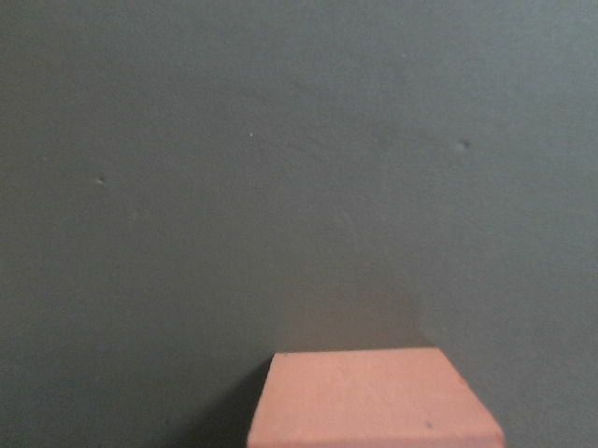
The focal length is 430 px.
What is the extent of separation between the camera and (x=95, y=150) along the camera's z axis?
0.164 meters

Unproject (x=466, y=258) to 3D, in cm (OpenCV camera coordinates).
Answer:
(6.2, 1.2, 16.0)

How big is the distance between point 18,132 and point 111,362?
95mm

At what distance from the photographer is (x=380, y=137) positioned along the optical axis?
160 millimetres

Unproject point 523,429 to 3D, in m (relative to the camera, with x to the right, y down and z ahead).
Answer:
(0.084, 0.076, 0.162)

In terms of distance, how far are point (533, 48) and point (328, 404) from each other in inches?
5.59

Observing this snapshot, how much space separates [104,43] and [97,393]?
0.133m

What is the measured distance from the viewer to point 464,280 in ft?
0.526

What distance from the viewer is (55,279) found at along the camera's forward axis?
0.166 metres

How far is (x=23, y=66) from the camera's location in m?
0.164

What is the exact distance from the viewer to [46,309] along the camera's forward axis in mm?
167

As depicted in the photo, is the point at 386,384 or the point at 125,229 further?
the point at 125,229

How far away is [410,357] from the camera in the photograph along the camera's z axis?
155 mm

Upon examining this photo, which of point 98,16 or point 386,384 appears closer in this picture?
point 386,384

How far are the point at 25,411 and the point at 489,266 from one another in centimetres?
18.6

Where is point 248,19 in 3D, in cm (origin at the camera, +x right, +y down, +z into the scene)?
(-1.9, -7.7, 16.0)

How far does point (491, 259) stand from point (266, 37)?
0.116 meters

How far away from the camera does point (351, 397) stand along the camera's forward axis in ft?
0.416

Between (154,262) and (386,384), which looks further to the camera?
(154,262)

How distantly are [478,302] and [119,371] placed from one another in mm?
138

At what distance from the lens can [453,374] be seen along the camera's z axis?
13.9cm
